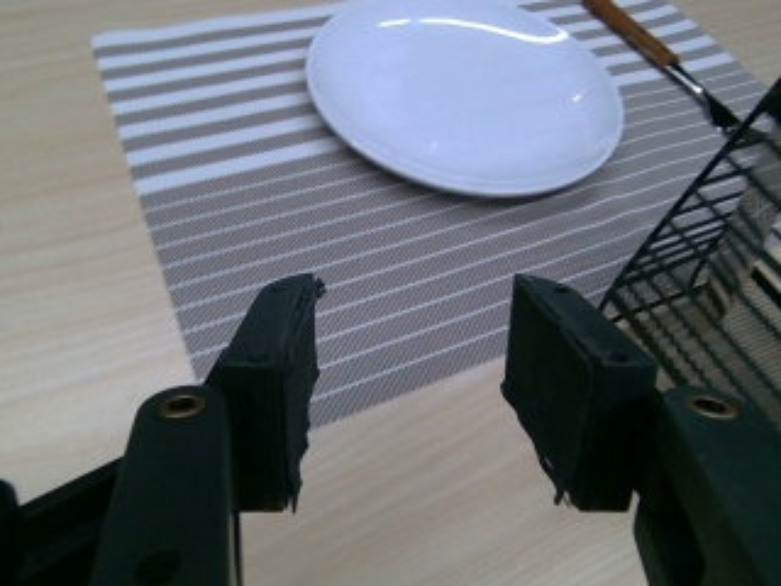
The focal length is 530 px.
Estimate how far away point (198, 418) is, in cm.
6.8
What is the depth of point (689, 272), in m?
0.276
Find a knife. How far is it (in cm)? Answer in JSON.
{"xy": [638, 37], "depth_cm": 40.2}
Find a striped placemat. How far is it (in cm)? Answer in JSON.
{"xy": [269, 206], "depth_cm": 28.4}
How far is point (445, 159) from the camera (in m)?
0.309
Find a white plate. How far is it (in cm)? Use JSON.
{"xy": [467, 94], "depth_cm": 34.6}
